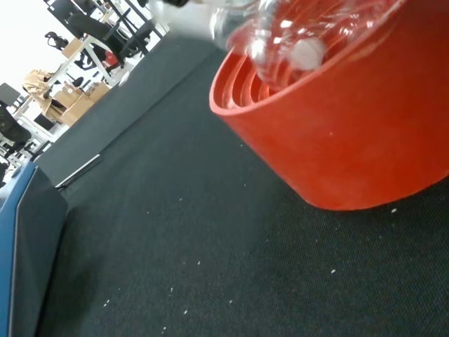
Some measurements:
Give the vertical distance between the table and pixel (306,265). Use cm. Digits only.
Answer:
0.0
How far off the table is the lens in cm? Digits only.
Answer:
9.7
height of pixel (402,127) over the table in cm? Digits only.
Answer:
2.3
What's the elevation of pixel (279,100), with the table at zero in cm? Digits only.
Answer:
4.9
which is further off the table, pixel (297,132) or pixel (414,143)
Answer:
pixel (297,132)
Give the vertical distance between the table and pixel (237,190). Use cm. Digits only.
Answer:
0.0
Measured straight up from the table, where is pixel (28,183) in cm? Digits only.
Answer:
4.7
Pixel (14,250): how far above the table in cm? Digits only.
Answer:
3.7
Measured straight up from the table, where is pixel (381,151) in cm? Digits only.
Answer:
1.9
